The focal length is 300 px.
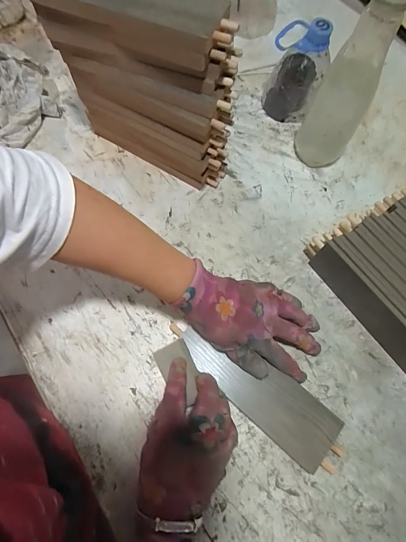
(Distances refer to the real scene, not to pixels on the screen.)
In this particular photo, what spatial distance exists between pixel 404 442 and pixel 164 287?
12.91 inches

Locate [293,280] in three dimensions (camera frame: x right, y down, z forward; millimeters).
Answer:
(123, 13, 409)

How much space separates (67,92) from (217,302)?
48.8 centimetres

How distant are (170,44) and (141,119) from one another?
0.392 feet

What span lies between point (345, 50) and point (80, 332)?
44.8 centimetres

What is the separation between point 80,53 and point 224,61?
0.584 ft

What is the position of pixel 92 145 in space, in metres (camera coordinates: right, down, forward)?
(-0.180, -0.205, 0.492)

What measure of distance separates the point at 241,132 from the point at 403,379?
42.5 centimetres

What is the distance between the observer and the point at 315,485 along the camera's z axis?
0.329m

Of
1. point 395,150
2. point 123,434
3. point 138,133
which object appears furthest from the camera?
point 395,150

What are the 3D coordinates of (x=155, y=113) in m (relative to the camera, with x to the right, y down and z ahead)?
(-0.059, -0.196, 0.375)

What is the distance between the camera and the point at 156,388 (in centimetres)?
35.7

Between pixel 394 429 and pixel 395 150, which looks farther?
pixel 395 150

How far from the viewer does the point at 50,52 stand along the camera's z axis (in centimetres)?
57.3

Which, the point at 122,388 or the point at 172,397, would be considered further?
the point at 122,388

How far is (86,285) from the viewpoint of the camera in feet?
1.326

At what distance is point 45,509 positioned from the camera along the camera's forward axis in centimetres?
19.3

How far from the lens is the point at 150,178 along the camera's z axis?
0.463 metres

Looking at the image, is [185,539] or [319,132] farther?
[319,132]

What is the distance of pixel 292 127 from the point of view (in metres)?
0.501

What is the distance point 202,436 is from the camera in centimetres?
27.6

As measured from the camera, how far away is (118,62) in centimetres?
34.7

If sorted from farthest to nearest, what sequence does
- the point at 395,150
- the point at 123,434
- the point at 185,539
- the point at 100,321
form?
the point at 395,150
the point at 100,321
the point at 123,434
the point at 185,539
